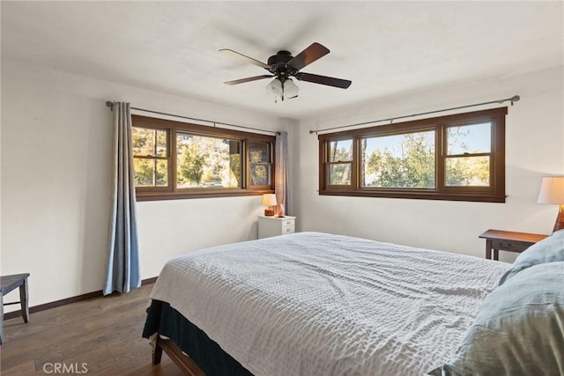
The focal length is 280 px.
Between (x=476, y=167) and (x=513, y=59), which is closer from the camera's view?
(x=513, y=59)

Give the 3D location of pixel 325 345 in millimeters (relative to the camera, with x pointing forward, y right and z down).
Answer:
(1006, 157, 567)

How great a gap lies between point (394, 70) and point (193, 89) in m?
2.31

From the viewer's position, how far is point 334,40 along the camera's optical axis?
2.24 m

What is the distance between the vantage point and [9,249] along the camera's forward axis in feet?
8.73

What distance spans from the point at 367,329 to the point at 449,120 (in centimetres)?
326

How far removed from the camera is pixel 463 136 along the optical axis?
343 cm

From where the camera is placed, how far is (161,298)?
72.7 inches

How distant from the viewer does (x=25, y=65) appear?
2.71m

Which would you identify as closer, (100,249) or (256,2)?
(256,2)

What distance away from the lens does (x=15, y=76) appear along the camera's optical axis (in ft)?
8.75

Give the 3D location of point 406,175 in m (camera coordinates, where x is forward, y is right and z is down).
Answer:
(3.93, 1.75, -0.17)

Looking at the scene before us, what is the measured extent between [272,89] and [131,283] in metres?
2.72

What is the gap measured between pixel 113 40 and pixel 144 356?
2446mm

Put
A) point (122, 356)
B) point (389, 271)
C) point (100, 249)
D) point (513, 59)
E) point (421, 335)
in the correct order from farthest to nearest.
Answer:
point (100, 249), point (513, 59), point (122, 356), point (389, 271), point (421, 335)

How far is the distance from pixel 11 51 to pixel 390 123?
13.8ft

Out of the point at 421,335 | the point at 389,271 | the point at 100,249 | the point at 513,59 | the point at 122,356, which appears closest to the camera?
the point at 421,335

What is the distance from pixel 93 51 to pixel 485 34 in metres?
3.20

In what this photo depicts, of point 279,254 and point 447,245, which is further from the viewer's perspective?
point 447,245

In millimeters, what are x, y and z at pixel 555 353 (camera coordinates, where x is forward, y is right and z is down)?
(644, 630, 382)

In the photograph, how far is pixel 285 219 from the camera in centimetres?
443

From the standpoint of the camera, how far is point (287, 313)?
1.19 metres

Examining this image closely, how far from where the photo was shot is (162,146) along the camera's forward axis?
3.75 metres
